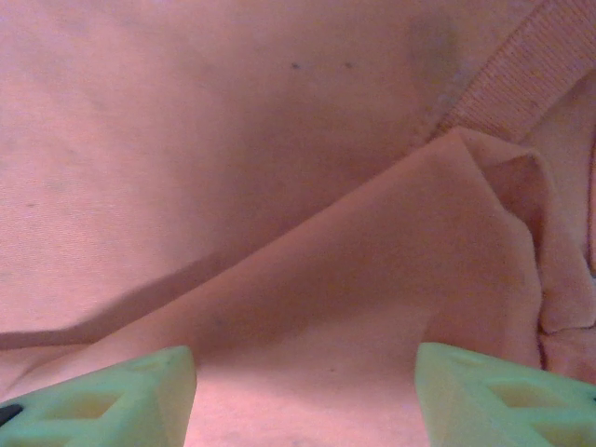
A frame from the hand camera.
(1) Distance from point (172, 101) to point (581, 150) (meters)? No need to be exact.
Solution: 0.12 m
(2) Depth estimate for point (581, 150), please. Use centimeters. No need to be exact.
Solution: 10 cm
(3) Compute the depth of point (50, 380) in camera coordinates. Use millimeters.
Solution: 114 mm
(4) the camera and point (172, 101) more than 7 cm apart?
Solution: Yes
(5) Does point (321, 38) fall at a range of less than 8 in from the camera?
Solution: Yes
